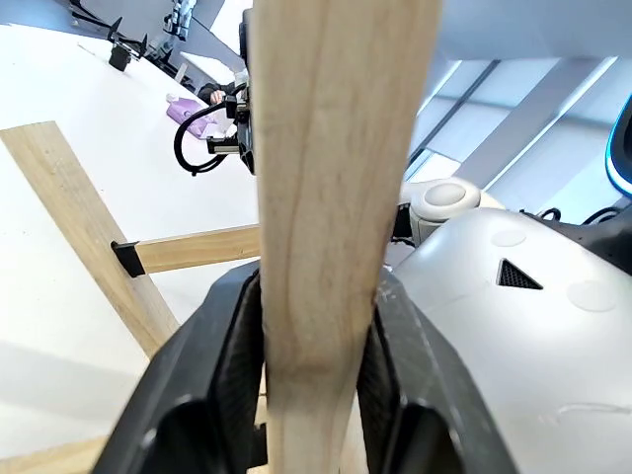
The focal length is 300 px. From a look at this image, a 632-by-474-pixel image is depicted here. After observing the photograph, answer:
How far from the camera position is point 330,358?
0.225ft

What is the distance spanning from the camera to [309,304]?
0.207ft

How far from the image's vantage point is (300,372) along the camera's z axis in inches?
3.06

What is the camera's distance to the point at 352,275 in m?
0.060

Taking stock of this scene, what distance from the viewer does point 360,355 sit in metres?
0.069

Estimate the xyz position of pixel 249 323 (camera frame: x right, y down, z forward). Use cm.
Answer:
(-1.5, 1.6, 6.7)

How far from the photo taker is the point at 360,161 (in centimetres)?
5.8

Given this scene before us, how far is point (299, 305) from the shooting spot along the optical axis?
63 mm

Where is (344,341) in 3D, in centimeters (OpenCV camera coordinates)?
(0.7, 2.0, 6.7)

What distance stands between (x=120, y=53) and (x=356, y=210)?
1061 millimetres

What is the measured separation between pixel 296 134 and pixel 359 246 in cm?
2.4

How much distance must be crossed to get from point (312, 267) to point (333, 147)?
0.023 m

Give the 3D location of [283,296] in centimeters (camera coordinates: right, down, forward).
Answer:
(-0.7, 0.9, 6.3)

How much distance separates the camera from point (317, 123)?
5.5 centimetres

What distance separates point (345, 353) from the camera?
68mm
